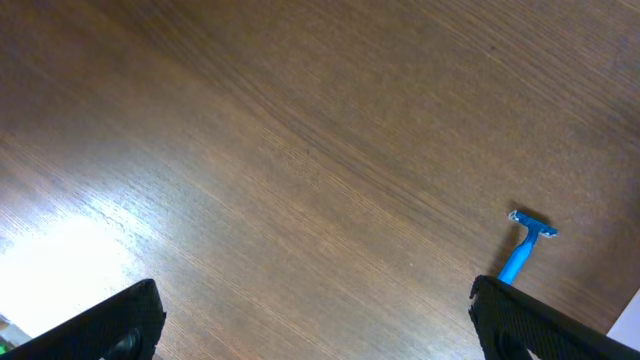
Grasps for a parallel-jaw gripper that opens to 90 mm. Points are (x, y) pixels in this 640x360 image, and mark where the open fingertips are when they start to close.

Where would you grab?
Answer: [[500, 240], [539, 249]]

